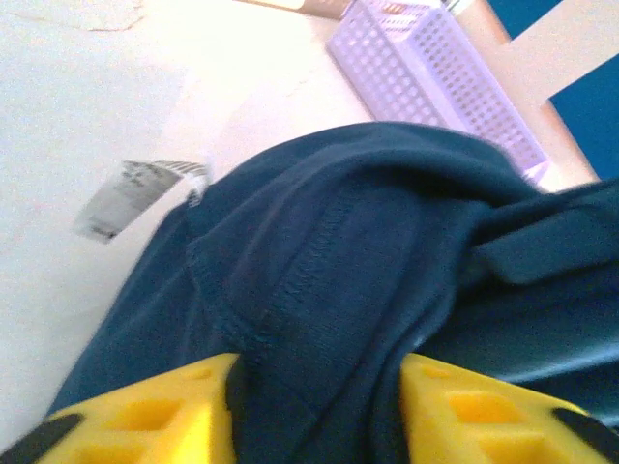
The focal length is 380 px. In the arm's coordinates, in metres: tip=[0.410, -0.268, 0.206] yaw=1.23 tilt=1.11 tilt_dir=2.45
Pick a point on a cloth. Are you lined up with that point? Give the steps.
Cloth: pixel (362, 246)
Where the gripper would land if lowered straight down: (316, 372)
Gap right in the image ~ 0.002 m
Gap up in the image ~ 0.027 m
Image right, in the arm's axes = (cos(yaw), sin(yaw)) = (cos(1.23), sin(1.23)) = (0.334, 0.942)
Image up, in the arm's axes = (-sin(yaw), cos(yaw)) = (-0.942, 0.334)
Move = gap right * image right + gap up * image up = 0.002 * (0.334, 0.942) + 0.027 * (-0.942, 0.334) = (-0.025, 0.011) m
Goal = tip + move = (0.410, -0.268) + (-0.025, 0.011) = (0.385, -0.257) m
Distance to move = sqrt((-0.025)**2 + 0.011**2) = 0.027 m
Lined up (within 0.02 m)? 0.027 >= 0.02, so no
